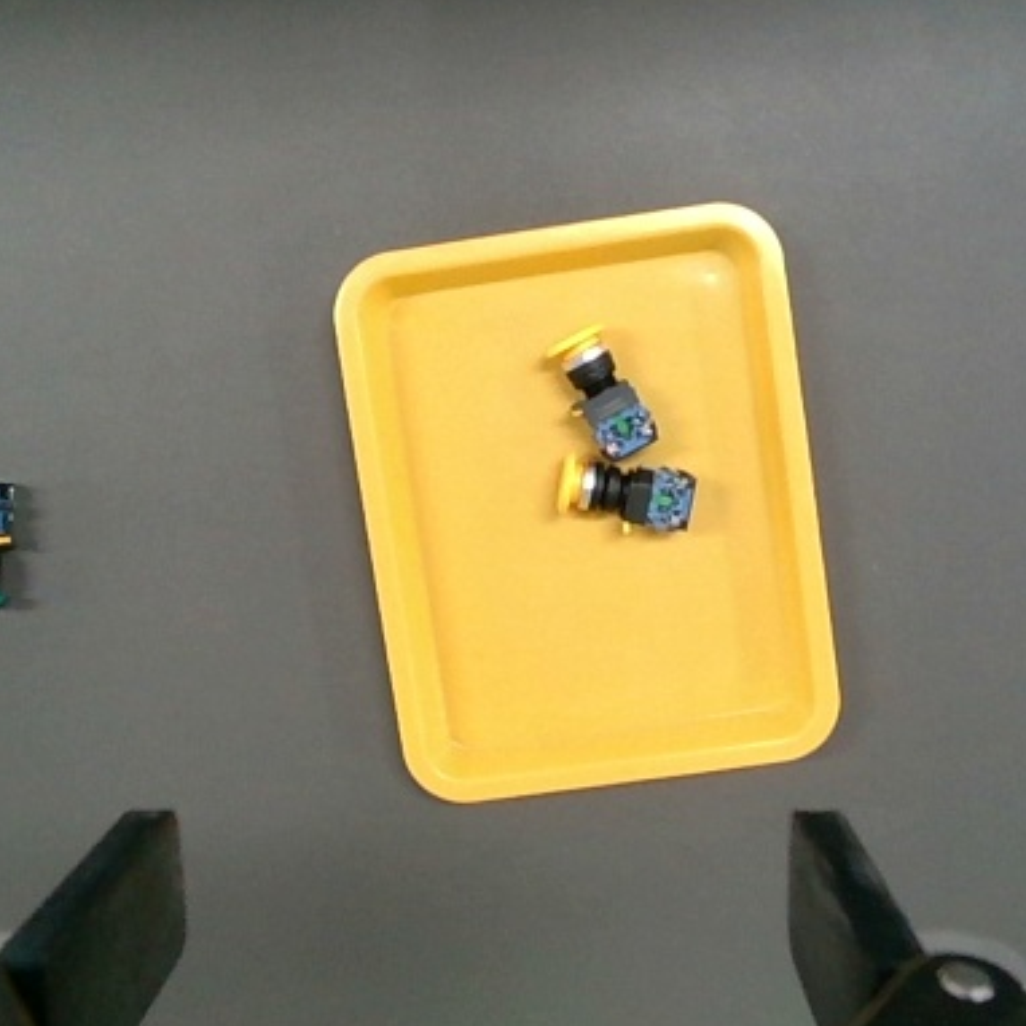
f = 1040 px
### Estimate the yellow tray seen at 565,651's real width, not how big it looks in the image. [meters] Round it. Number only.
0.27

